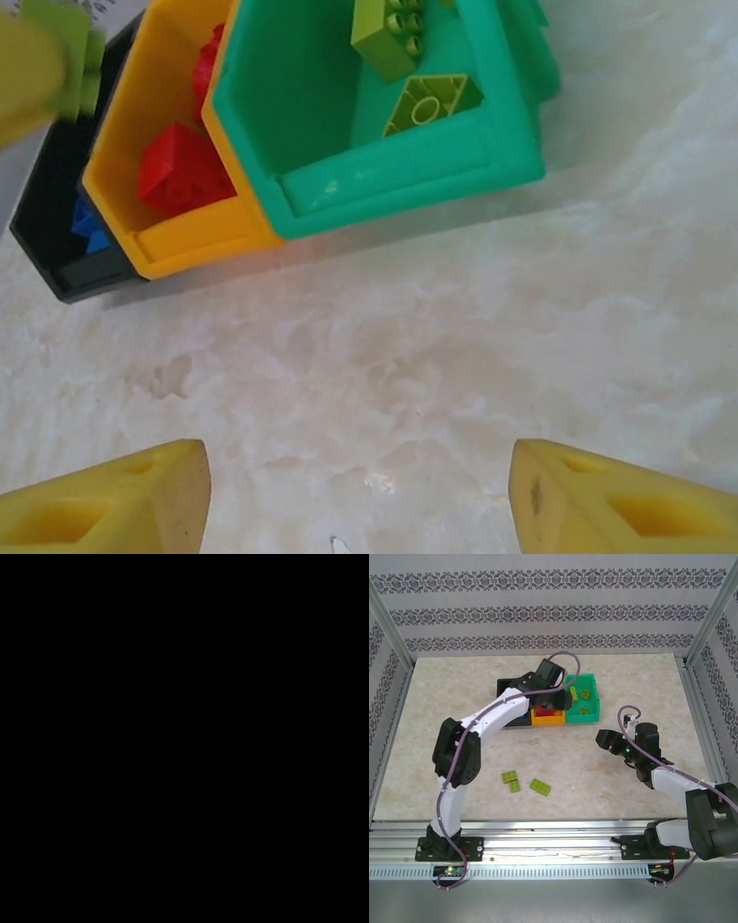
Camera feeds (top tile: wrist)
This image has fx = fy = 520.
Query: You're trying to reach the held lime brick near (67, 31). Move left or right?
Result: left
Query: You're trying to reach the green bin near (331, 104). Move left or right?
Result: left
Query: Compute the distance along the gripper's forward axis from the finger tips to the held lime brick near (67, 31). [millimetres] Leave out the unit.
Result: 108
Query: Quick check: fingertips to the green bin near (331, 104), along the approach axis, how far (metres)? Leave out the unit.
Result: 0.208
